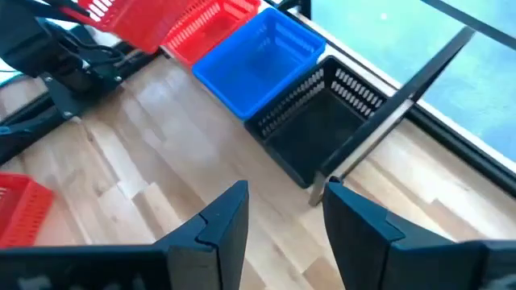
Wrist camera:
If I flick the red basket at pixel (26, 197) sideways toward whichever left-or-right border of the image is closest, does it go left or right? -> left
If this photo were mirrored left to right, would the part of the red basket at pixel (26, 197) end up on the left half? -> no
